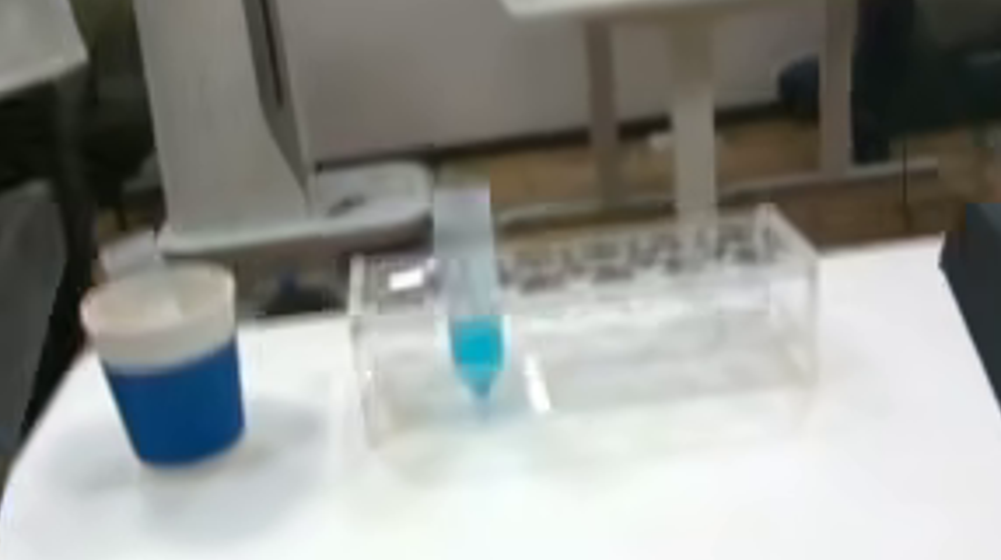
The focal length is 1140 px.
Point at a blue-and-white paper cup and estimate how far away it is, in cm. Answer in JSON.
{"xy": [159, 313], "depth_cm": 58.2}
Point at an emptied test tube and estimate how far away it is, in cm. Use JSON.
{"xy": [460, 204], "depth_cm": 55.8}
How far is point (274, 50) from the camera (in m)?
2.219
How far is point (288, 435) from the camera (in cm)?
60.5
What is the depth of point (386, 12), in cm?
349.7
